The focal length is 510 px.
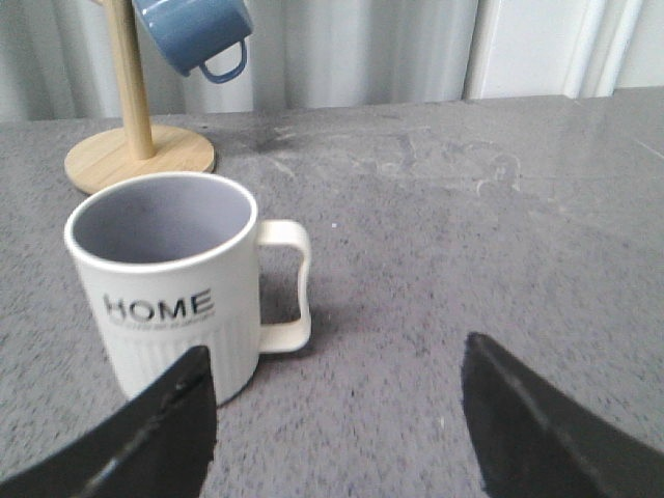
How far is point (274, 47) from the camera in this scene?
580 millimetres

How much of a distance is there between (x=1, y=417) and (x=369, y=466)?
0.18m

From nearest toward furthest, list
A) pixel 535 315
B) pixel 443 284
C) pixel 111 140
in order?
pixel 535 315 < pixel 443 284 < pixel 111 140

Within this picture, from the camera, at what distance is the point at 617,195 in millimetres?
439

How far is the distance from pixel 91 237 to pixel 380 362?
0.16 metres

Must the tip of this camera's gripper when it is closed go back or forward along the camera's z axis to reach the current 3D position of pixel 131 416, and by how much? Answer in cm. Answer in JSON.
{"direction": "back", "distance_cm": 3.3}

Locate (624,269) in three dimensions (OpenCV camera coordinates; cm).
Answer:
(19.9, 2.1, 35.5)

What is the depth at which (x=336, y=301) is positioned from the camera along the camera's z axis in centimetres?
32.2

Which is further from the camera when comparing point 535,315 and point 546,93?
point 546,93

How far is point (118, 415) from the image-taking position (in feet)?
0.28

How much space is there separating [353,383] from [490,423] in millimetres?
177

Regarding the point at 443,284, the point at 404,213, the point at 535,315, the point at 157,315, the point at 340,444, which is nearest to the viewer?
the point at 157,315

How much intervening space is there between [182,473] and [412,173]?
40.0 cm

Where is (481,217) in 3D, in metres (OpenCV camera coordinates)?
(0.117, -0.017, 0.408)

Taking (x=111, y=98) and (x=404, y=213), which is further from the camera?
(x=111, y=98)

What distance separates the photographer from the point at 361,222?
39.8 cm

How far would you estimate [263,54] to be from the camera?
0.58m

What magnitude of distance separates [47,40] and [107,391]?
0.44 metres

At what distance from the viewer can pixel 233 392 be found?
0.847 ft

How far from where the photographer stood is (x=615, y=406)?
0.26m

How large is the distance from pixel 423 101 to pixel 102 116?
1.258 feet

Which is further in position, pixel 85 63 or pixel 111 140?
pixel 85 63

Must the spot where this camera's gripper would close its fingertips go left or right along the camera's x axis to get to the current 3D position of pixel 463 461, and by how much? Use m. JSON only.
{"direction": "right", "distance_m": 0.057}

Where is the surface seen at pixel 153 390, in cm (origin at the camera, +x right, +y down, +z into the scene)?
(-3.3, 2.7, 9.2)

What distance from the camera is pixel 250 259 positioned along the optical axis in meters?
0.22

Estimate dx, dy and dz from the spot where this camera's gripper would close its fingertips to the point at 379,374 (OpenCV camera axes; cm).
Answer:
(2.3, 4.2, 15.8)

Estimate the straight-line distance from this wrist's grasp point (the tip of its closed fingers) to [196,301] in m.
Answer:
0.11
